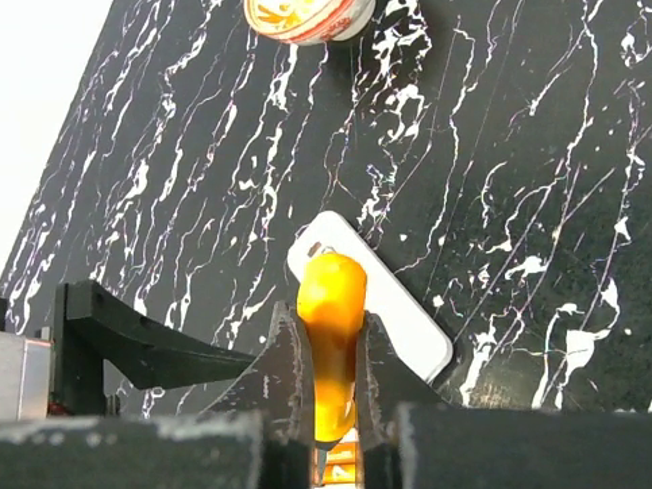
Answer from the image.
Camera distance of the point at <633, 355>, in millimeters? Around 232 mm.
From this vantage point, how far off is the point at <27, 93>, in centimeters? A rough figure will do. Around 69 cm.
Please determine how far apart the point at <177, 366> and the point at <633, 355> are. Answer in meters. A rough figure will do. Around 0.24 m.
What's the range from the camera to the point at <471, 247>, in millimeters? Around 297 mm.
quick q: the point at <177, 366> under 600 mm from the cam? Yes.
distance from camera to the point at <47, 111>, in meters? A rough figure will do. Around 0.71 m.
